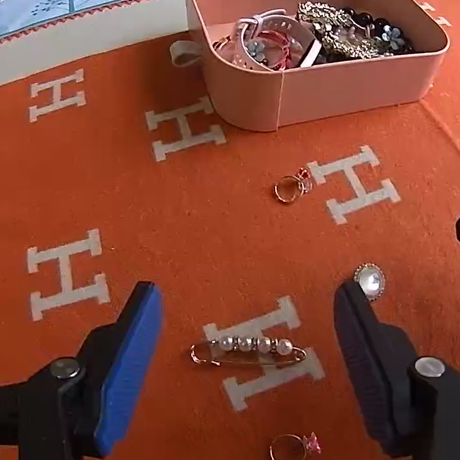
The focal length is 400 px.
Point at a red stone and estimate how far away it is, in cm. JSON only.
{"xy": [291, 185], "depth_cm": 23.5}
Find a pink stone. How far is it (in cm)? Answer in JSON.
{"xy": [293, 448], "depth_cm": 15.2}
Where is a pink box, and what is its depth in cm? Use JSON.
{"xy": [346, 90], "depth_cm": 24.9}
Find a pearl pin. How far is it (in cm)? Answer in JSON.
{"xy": [248, 350], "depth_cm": 17.5}
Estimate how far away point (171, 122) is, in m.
0.261
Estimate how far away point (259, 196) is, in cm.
22.9
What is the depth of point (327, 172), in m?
0.240
